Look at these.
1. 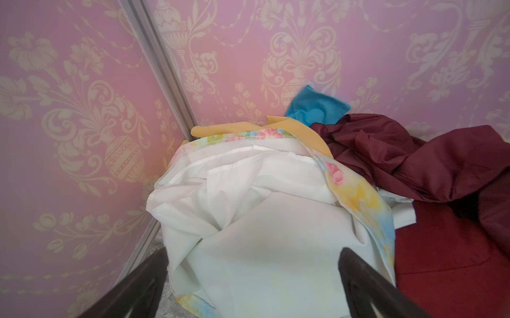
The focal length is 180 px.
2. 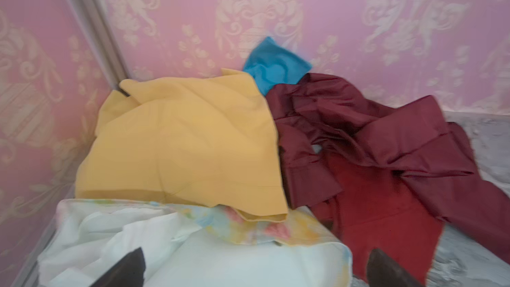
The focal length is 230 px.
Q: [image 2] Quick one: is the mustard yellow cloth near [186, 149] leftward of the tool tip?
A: Yes.
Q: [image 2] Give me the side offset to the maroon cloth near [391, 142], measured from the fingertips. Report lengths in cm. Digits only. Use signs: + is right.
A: 19.6
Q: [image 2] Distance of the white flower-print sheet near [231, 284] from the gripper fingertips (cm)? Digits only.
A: 21.9
